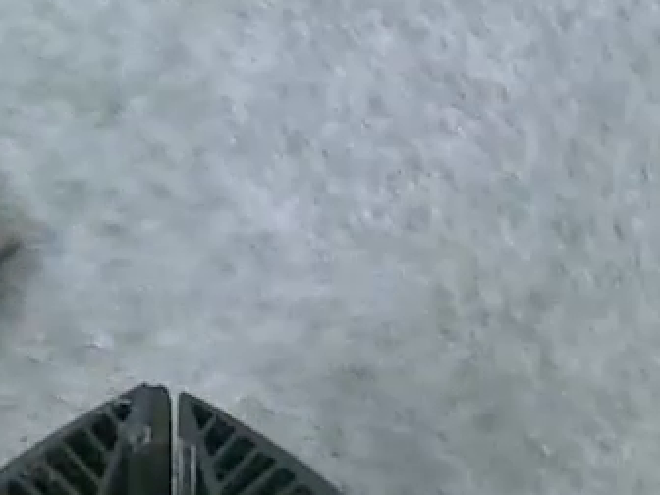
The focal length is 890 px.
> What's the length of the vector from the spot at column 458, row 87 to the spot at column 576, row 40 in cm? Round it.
4
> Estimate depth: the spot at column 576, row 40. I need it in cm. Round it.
28
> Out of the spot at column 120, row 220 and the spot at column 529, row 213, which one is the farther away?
spot at column 529, row 213
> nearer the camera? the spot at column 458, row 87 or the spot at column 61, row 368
spot at column 61, row 368
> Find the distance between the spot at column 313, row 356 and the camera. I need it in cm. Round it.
25
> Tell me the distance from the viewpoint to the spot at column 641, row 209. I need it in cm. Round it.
29
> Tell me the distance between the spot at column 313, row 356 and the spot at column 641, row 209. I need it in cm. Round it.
11
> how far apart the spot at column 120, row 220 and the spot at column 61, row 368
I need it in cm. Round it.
4
